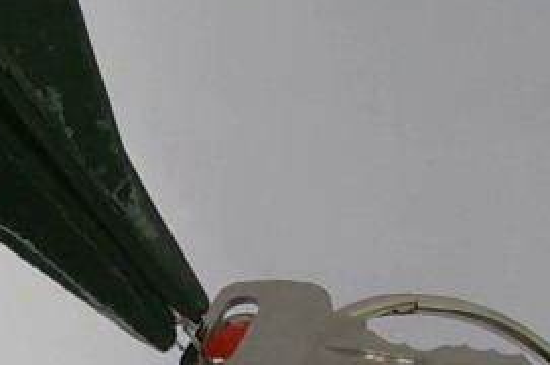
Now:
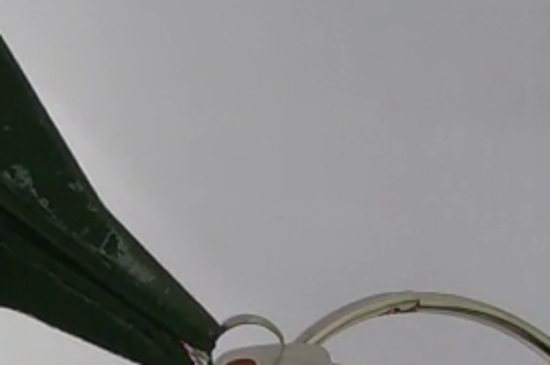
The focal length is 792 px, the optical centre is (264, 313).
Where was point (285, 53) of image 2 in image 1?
[328, 69]
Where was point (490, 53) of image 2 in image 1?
[531, 83]
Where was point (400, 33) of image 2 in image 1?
[444, 57]
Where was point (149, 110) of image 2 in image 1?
[189, 115]
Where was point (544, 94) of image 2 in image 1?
out of view
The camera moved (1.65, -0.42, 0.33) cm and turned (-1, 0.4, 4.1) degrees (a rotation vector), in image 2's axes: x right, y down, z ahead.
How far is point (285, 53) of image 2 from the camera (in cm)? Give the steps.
Match in image 1: (328, 69)
Lens distortion: small
Without the rotation = (328, 69) rotated by (1, -0.4, -4.1) degrees = (305, 50)
Shift in x = 305 − 285 = 20 px
Pixels from centre = 305 − 264 = 41 px
Depth = (focal length × move right − pixels from centre × move ahead) ÷ shift = (792 × 1.65 − 41 × 0.33) ÷ 20 = (1306.8 − 13.53) ÷ 20 = 1293.27 ÷ 20 = 64.7 cm
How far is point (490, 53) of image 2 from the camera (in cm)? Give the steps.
Match in image 1: (531, 83)
Lens distortion: small
Without the rotation = (531, 83) rotated by (1, -0.4, -4.1) degrees = (509, 50)
Shift in x = 509 − 490 = 19 px
Pixels from centre = 509 − 264 = 245 px
Depth = (focal length × move right − pixels from centre × move ahead) ÷ shift = (792 × 1.65 − 245 × 0.33) ÷ 19 = (1306.8 − 80.85) ÷ 19 = 1225.95 ÷ 19 = 64.5 cm
